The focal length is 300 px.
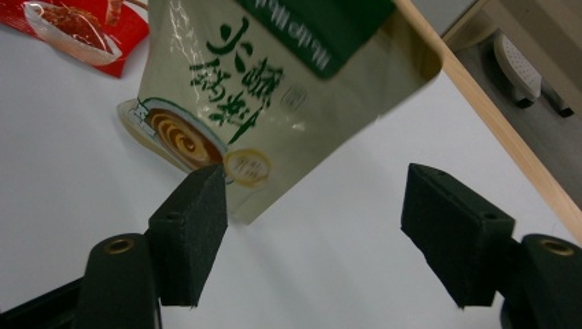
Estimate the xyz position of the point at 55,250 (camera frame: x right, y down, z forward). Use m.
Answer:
(-0.145, 0.053, 0.183)

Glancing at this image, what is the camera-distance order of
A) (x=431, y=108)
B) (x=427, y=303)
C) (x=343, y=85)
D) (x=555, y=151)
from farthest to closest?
(x=555, y=151) > (x=431, y=108) > (x=427, y=303) > (x=343, y=85)

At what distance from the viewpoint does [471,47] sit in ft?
5.41

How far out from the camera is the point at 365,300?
235 mm

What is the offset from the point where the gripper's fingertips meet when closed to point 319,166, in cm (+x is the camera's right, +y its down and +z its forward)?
(1.8, -0.7, 16.0)

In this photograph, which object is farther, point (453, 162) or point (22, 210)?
point (453, 162)

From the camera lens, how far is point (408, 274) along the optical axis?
0.26 m

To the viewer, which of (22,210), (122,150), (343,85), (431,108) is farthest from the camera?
(431,108)

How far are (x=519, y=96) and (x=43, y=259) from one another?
2035mm

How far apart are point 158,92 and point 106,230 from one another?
9.8 cm

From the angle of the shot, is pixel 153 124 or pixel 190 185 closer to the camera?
pixel 190 185

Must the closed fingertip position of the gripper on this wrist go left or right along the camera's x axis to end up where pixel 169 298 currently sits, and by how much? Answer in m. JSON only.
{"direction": "left", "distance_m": 0.038}

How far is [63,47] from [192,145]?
0.477 ft

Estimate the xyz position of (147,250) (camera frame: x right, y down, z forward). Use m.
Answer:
(-0.031, 0.019, 0.065)

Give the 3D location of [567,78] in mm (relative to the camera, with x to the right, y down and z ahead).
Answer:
(1002, -312, 1068)

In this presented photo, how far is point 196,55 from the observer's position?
159 millimetres

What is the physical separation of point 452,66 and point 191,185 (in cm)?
48.0

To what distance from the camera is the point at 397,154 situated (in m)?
0.31

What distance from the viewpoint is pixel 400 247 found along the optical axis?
0.869ft

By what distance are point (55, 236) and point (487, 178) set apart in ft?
1.34

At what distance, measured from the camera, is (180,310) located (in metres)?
0.19

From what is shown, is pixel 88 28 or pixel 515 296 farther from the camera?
pixel 88 28

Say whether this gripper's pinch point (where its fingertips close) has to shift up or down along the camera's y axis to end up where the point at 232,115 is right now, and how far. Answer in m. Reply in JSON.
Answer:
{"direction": "up", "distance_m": 0.036}

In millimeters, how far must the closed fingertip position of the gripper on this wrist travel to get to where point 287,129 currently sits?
59

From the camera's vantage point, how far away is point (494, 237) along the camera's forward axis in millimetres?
68

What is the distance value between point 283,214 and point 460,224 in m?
0.18

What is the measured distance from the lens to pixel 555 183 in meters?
0.41
